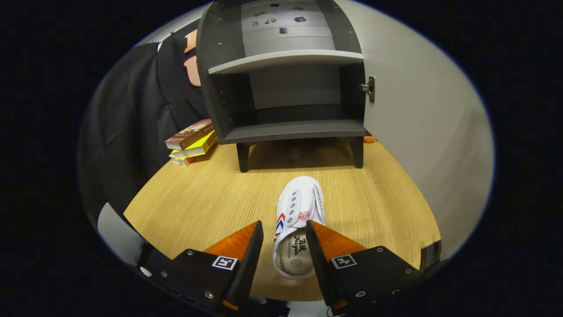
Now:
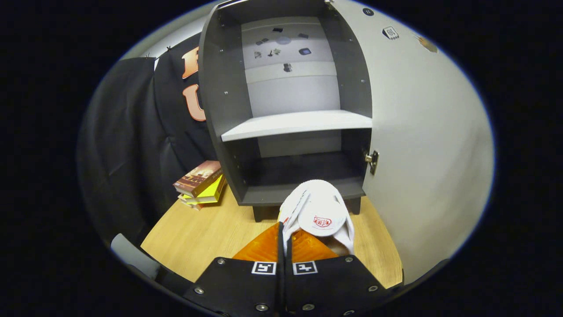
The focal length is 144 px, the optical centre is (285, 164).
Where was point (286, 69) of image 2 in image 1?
[281, 32]
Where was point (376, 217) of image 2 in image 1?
[384, 171]
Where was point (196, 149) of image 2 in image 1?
[194, 114]
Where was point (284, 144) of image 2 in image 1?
[279, 96]
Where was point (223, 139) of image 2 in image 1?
[209, 72]
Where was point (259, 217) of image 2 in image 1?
[245, 166]
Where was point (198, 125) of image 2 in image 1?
[197, 91]
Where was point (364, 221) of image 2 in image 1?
[369, 177]
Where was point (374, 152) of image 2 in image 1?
[370, 78]
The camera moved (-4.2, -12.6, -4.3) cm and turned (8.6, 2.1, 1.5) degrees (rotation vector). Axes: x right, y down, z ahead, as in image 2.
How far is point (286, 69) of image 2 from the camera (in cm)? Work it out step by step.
In image 1: (281, 32)
Lens distortion: too large to triangulate
Depth ≈ 42.6 cm
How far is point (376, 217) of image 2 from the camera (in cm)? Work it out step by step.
In image 1: (384, 171)
Lens distortion: too large to triangulate
Depth ≈ 35.8 cm
